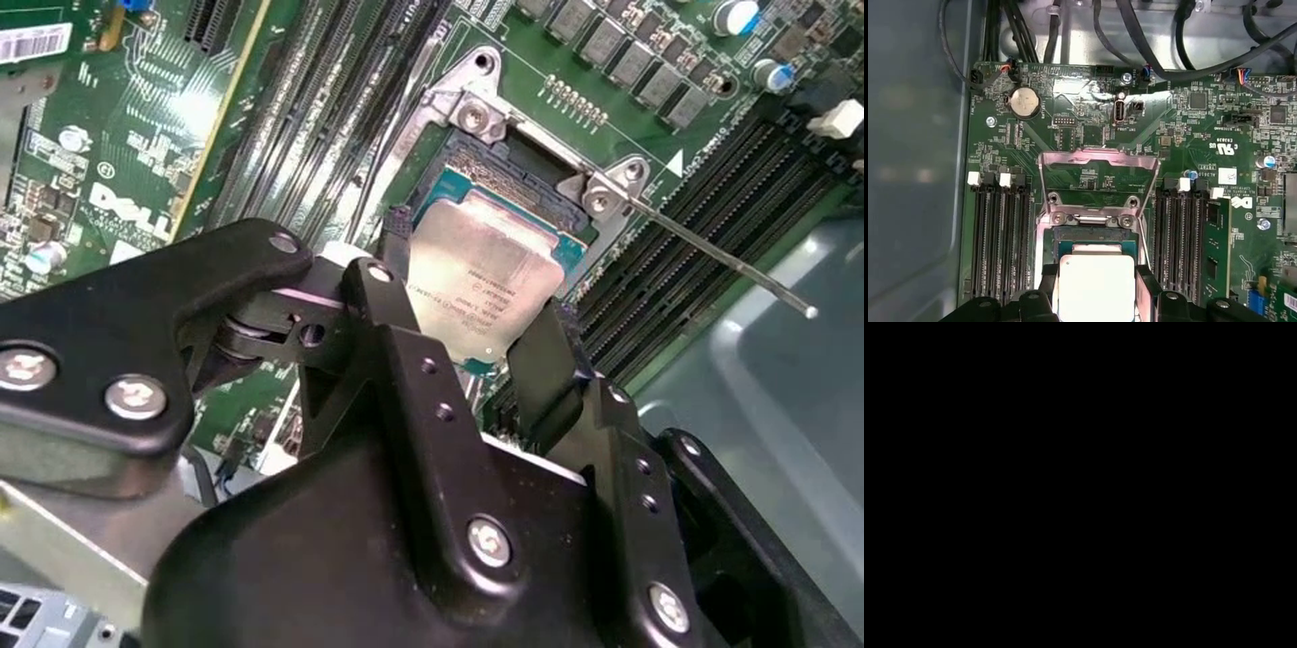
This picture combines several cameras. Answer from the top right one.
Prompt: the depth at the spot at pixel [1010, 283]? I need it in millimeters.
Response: 181 mm

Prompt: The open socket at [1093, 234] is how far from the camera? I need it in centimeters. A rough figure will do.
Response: 16 cm

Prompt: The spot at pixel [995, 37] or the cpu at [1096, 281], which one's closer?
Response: The cpu at [1096, 281]

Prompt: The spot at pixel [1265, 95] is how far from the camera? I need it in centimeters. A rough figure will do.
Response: 17 cm

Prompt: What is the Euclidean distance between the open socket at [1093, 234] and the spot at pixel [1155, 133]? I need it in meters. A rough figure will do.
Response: 0.08 m

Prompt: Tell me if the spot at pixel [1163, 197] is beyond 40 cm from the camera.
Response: No

